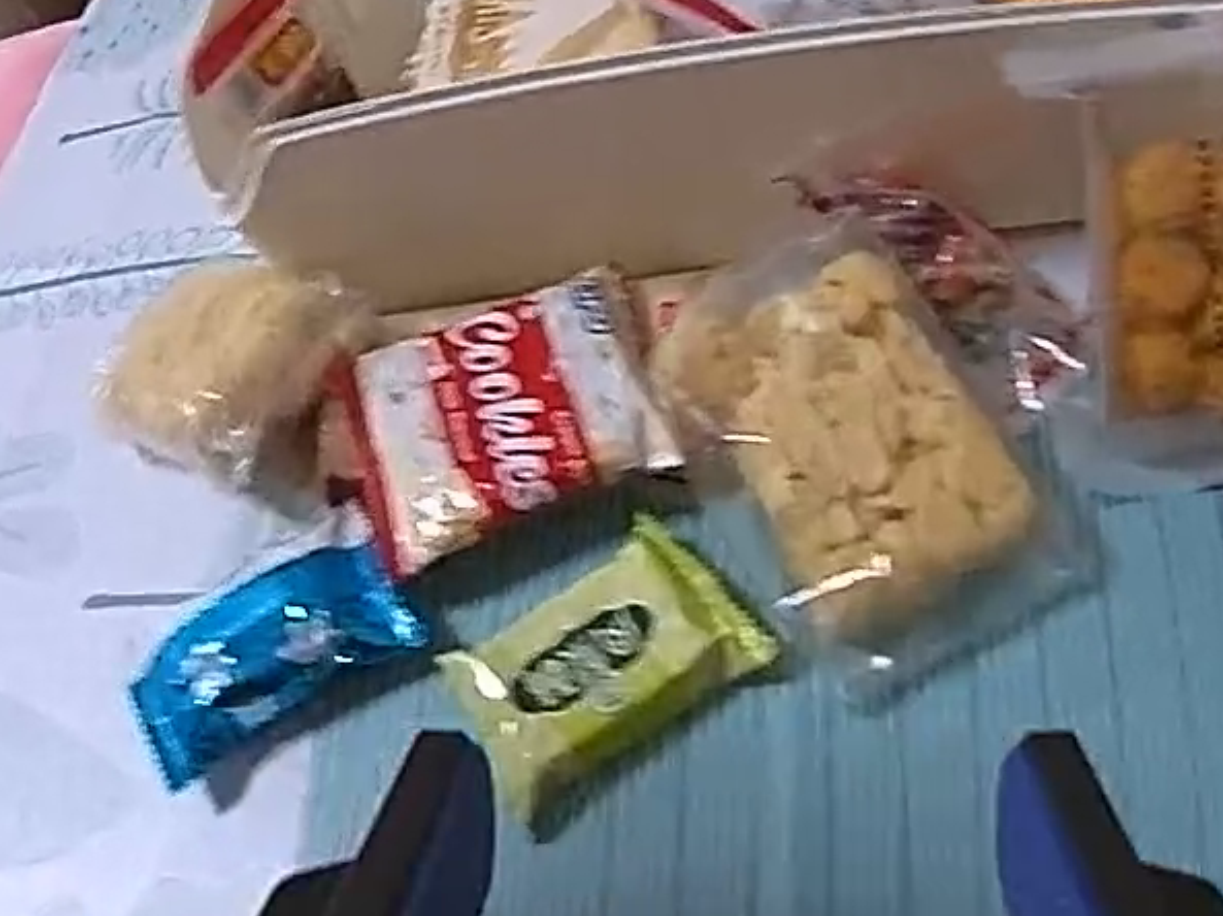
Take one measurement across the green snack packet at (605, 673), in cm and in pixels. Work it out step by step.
Physical size: about 4.2 cm
Edges: (550, 597), (653, 737)
Size in the image = sqrt((653 - 550)^2 + (737 - 597)^2) = 174 px
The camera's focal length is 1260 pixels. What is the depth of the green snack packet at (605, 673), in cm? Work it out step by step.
Distance = focal length * physical size / size in the image = 1260 * 4.2 / 174 = 30.4 cm
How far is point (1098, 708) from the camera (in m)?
0.288
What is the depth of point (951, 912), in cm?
26.5
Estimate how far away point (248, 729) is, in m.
0.299
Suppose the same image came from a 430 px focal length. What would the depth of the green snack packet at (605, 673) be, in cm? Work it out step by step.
Distance = focal length * physical size / size in the image = 430 * 4.2 / 174 = 10.4 cm
